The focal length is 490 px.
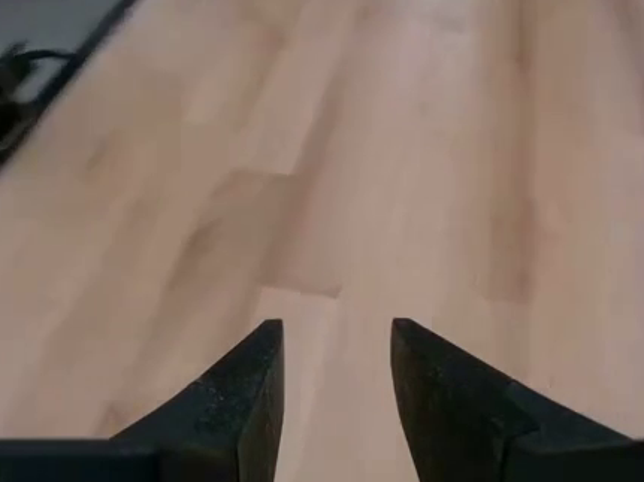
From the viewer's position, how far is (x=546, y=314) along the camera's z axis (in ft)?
0.797

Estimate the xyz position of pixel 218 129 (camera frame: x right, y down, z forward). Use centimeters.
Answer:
(-7.1, -7.7, 33.1)

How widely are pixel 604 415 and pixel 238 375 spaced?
7.95 inches

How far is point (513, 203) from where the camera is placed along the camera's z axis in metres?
0.285

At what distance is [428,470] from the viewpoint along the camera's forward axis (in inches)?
3.37

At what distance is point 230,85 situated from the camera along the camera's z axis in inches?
14.11

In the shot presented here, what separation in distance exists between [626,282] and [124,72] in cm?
36.6

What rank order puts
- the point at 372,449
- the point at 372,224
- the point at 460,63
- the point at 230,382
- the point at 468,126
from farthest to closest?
the point at 460,63 → the point at 468,126 → the point at 372,224 → the point at 372,449 → the point at 230,382

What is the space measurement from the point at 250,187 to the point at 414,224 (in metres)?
0.101

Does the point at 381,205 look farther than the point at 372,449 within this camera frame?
Yes

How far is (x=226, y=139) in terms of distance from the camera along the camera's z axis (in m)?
0.324

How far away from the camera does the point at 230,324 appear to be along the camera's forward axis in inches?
9.57

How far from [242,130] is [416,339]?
262 mm

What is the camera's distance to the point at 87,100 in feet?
1.164

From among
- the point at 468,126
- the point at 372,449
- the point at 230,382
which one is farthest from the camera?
the point at 468,126

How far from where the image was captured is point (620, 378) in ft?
0.734

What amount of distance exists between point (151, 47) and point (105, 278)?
224mm

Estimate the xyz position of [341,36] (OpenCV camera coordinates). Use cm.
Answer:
(1.5, -16.3, 39.1)

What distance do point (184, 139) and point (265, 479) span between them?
0.925ft

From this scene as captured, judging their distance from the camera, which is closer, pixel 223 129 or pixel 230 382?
pixel 230 382

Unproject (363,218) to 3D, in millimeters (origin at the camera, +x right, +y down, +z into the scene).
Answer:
(24, -13, 281)

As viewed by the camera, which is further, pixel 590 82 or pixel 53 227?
pixel 590 82

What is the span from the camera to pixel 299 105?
343 millimetres
